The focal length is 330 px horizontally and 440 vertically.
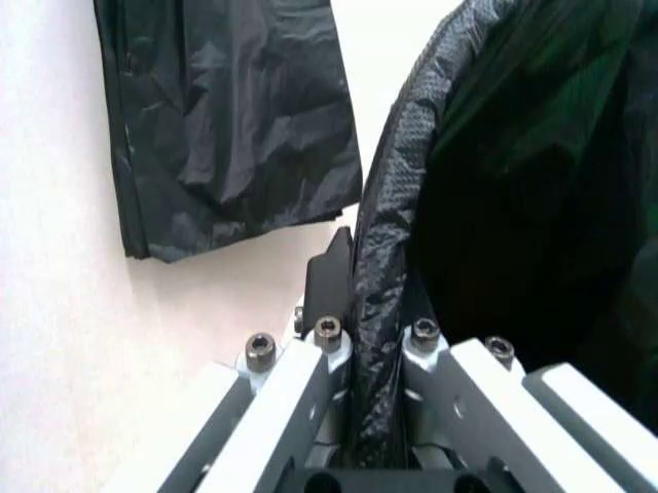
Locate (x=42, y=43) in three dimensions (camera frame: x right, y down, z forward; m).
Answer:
(-0.305, -0.168, 0.360)

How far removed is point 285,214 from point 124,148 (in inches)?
7.72

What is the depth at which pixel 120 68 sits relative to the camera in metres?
0.377

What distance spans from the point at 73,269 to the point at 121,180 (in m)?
0.094

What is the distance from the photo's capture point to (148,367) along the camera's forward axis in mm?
432

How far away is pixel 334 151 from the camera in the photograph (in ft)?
1.445

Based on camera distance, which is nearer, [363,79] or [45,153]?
[45,153]

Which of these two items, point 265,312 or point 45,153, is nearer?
point 45,153

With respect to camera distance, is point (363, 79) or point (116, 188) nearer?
point (116, 188)

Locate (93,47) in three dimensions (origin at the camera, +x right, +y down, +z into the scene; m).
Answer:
(-0.268, -0.176, 0.385)

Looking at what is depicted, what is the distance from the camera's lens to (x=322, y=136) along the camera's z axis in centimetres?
43.6

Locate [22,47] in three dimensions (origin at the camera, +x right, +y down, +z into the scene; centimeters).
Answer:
(-31.9, -16.0, 35.1)

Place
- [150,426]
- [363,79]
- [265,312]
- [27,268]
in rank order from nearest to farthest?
[27,268] < [150,426] < [265,312] < [363,79]

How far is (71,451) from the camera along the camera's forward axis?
1.272 feet

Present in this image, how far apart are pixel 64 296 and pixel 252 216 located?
0.730 ft

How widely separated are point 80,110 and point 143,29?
10.1 cm

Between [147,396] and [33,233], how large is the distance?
192mm

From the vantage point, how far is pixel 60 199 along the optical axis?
14.73 inches

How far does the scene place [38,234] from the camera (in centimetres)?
36.4

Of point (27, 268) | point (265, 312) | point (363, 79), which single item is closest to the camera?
point (27, 268)

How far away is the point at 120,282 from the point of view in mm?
410

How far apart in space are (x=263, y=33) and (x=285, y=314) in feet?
1.018

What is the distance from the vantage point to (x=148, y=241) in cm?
40.2
